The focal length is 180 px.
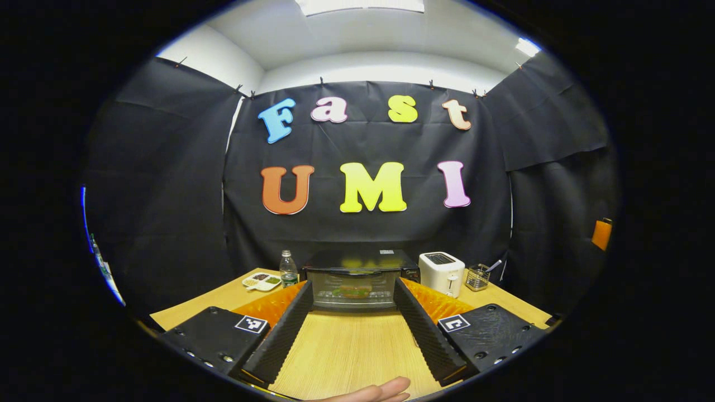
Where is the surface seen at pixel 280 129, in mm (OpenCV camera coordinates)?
(-463, -538, 952)

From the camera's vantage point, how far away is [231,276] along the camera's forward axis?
82.8cm

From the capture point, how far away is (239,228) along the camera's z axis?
89.0 cm

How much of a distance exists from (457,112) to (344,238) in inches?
43.71

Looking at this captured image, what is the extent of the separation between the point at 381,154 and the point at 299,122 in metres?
0.555

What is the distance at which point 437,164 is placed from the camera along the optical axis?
2.939 feet

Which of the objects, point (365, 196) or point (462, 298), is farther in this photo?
point (365, 196)

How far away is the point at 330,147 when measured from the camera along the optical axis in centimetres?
95.1

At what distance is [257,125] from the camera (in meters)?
0.951

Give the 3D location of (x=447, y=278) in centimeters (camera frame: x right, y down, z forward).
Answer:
(28.5, 25.7, 45.4)

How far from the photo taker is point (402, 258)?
52.1 centimetres

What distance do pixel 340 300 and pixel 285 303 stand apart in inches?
17.11

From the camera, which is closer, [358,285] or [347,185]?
[358,285]

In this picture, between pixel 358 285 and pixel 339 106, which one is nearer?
pixel 358 285

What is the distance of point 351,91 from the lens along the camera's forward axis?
0.978 meters

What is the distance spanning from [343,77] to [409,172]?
95.2 cm

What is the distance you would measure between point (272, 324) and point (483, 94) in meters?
1.702

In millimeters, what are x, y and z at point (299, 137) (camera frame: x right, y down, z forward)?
(-331, -458, 952)

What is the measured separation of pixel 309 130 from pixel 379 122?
0.420 metres

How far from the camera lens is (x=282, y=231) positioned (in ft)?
2.948

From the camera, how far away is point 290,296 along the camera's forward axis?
0.354 feet
